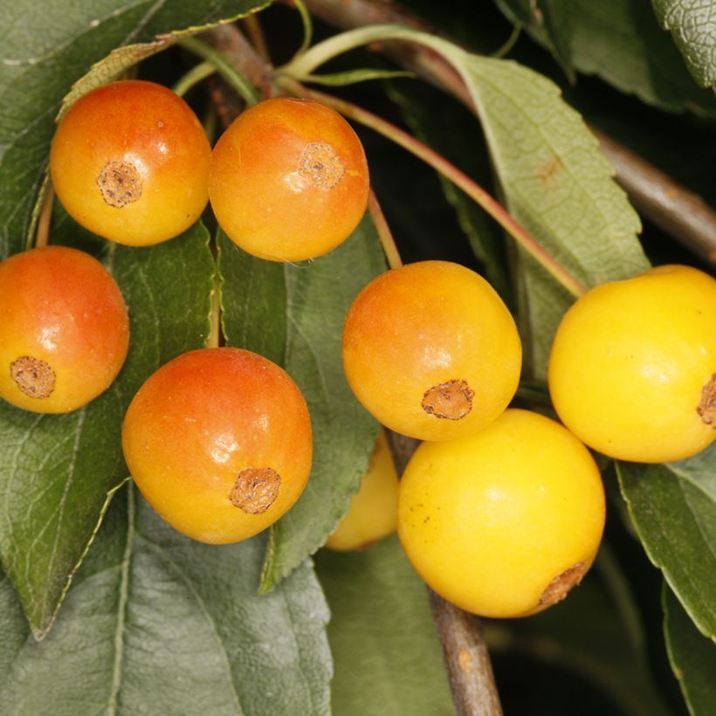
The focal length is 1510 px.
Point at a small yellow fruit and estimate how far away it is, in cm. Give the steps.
Position in the image: (503, 514)
Endpoints: (409, 558), (597, 471)
Span in the image = √((597 − 409)² + (558 − 471)²) = 207 px
Physical span ≈ 1.4 cm
Depth = focal length × physical span ÷ span in the image = 1510 × 1.4 ÷ 207 = 10.2 cm
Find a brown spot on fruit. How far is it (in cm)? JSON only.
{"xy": [449, 400], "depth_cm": 9.6}
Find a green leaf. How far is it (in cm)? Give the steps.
Position in the image: (312, 369)
Endpoints: (299, 265), (320, 545)
Span in the image = √((320 − 299)² + (545 − 265)²) = 281 px
Physical span ≈ 2.0 cm
Depth = focal length × physical span ÷ span in the image = 1510 × 2.0 ÷ 281 = 10.7 cm
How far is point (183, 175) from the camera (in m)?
0.098
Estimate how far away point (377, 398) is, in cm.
9.7
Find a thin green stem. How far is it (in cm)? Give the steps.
Position in the image: (449, 175)
Endpoints: (281, 81), (585, 288)
Span in the image = √((585 − 281)² + (288 − 81)²) = 368 px
Physical span ≈ 2.7 cm
Depth = focal length × physical span ÷ span in the image = 1510 × 2.7 ÷ 368 = 11.1 cm
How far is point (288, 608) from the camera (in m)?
0.112
